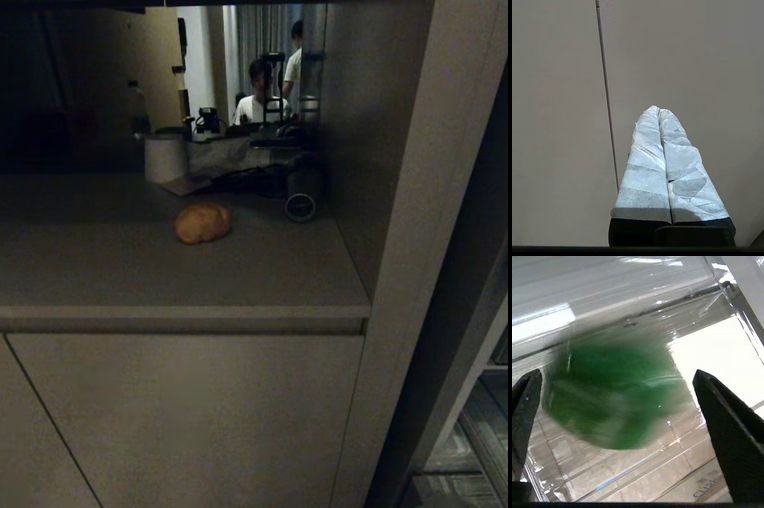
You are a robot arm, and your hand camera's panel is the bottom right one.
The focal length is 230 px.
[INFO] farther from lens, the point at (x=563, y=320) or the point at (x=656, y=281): The point at (x=656, y=281).
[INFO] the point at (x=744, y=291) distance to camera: 12.9 inches.
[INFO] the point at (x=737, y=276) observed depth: 12.9 inches.
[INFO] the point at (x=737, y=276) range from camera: 12.9 inches.
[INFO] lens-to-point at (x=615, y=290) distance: 11.6 inches.
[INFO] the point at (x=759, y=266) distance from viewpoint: 12.3 inches.
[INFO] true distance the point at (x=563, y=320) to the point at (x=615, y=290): 3.2 inches.
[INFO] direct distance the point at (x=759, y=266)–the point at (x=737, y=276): 1.0 inches.
